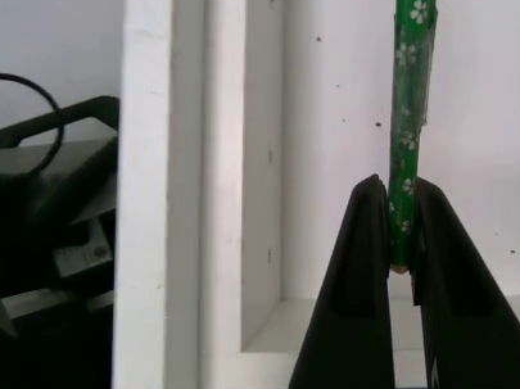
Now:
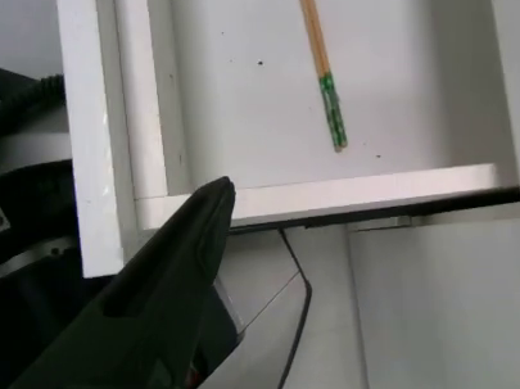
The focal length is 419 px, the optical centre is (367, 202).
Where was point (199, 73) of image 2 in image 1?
[306, 133]
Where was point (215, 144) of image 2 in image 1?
[314, 219]
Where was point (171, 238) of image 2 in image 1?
on the gripper
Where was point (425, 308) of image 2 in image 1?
out of view
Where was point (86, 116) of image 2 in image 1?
[140, 272]
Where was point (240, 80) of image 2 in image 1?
[352, 144]
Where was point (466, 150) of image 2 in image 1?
out of view
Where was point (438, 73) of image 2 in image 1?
out of view
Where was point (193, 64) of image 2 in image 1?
[300, 122]
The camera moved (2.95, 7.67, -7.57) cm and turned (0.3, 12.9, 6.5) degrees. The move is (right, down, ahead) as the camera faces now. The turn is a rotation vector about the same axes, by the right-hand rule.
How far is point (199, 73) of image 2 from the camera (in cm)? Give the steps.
Same point in image 1: (306, 133)
Lens distortion: small
Corrected for the turn = (306, 133) rotated by (-0.3, -12.9, -6.5) degrees = (197, 144)
Parallax in y = 144 - 73 = 71 px
Pixels from centre = 144 - 202 = -58 px
Depth = (focal length · move down - pixels from centre · move ahead) / parallax = (419 · 7.67 - (-58) · (-7.57)) / 71 = (3213.73 - 439.06) / 71 = 2774.67 / 71 = 39.1 cm
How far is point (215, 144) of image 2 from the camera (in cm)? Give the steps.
Same point in image 1: (314, 219)
Lens distortion: small
Corrected for the turn = (314, 219) rotated by (-0.3, -12.9, -6.5) degrees = (216, 234)
Parallax in y = 234 - 144 = 90 px
Pixels from centre = 234 - 202 = 32 px
Depth = (focal length · move down - pixels from centre · move ahead) / parallax = (419 · 7.67 - 32 · (-7.57)) / 90 = (3213.73 - (-242.24)) / 90 = 3455.97 / 90 = 38.4 cm
